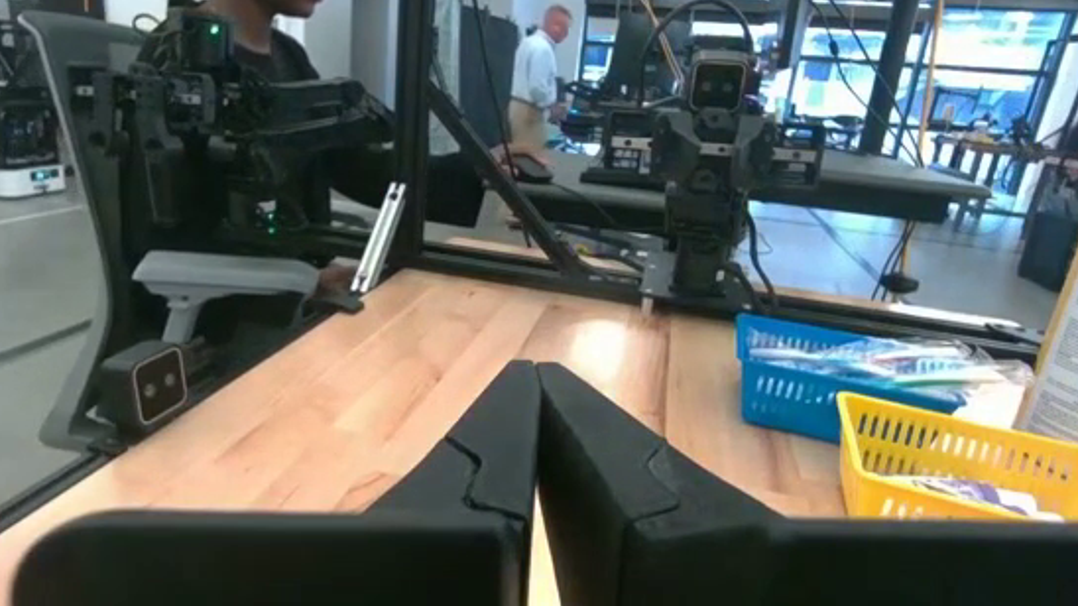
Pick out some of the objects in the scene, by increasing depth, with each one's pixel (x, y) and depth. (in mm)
blue plastic basket: [803, 402], 476 mm
clear plastic bag: [992, 390], 597 mm

